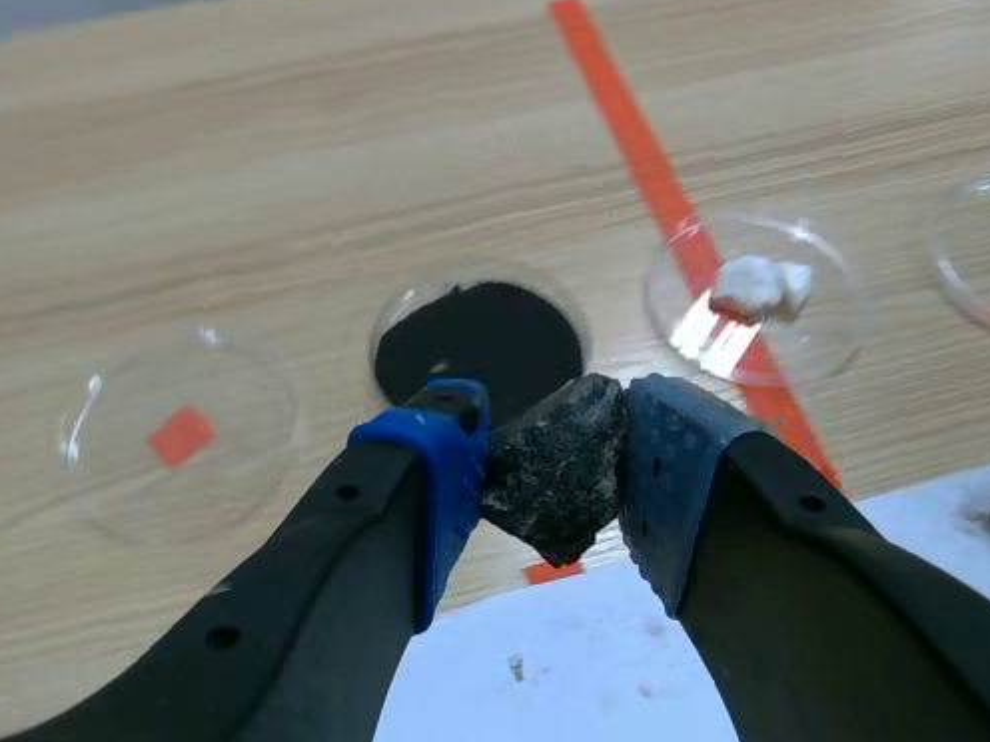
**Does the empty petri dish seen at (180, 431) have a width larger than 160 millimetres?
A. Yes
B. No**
B

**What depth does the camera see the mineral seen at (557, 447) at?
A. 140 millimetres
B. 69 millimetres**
A

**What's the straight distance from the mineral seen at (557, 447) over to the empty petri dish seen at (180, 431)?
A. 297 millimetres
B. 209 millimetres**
B

